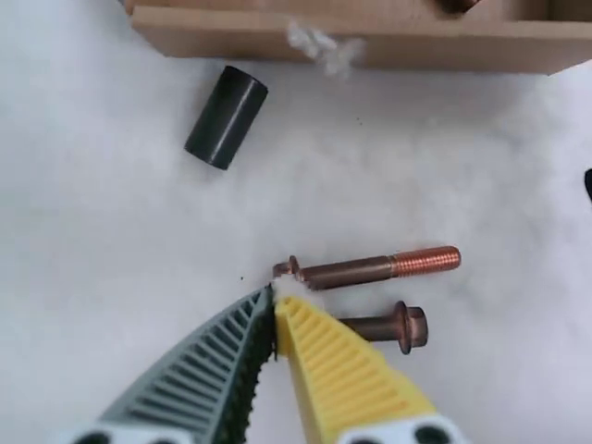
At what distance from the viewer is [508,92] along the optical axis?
18.1cm

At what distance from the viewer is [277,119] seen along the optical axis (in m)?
0.174

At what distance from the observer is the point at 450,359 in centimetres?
18.6

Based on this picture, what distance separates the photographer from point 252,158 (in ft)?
0.572

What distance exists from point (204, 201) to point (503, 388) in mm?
156

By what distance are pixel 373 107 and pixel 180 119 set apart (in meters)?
0.080

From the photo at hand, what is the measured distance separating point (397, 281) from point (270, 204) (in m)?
0.064

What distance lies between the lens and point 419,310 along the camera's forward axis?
171 millimetres

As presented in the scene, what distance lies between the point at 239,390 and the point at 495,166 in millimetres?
148

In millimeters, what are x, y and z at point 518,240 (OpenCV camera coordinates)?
(98, 8, 185)

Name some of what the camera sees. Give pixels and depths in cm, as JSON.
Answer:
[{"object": "copper bolt", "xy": [370, 270], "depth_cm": 16.9}, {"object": "loose black sleeve", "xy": [227, 115], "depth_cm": 15.6}, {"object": "cardboard box wall", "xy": [370, 47], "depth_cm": 14.4}]

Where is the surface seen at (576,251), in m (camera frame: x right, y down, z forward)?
(0.126, 0.013, 0.188)

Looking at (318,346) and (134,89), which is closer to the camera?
(318,346)

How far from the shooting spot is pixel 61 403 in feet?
0.568

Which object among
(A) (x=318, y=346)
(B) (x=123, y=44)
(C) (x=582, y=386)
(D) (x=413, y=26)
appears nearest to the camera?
(A) (x=318, y=346)

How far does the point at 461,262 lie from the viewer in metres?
0.184

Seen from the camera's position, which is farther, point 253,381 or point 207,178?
point 207,178

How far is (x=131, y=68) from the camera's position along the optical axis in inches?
6.65
